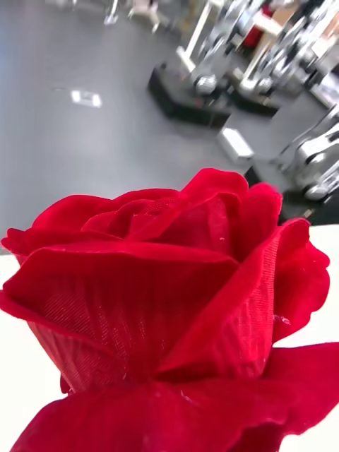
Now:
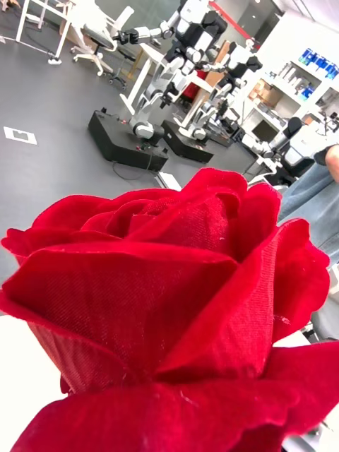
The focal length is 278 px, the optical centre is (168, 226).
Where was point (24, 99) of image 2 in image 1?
[86, 61]
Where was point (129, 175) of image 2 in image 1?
[191, 133]
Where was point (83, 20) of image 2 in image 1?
out of view
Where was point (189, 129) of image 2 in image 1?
[253, 80]
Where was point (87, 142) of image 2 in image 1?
[148, 101]
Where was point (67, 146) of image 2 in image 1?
[129, 106]
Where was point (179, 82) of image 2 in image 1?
[245, 25]
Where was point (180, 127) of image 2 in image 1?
[243, 78]
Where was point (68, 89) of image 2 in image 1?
[125, 47]
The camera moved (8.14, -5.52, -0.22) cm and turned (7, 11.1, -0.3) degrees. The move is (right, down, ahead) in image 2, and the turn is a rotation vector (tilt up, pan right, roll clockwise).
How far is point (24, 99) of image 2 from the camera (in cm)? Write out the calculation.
Same point in image 1: (86, 61)
Lens distortion: small
With the camera's turn undone = (86, 61) rotated by (-7, -11.1, 0.3) degrees = (32, 93)
Parallax in x = 32 − 24 = 8 px, too small to triangulate
Estimated depth ≈ 260.8 cm
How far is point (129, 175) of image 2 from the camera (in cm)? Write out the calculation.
Same point in image 1: (191, 133)
Lens distortion: small
With the camera's turn undone = (191, 133) rotated by (-7, -11.1, 0.3) degrees = (137, 169)
Parallax in x = 137 − 129 = 8 px, too small to triangulate
Estimated depth ≈ 270.1 cm
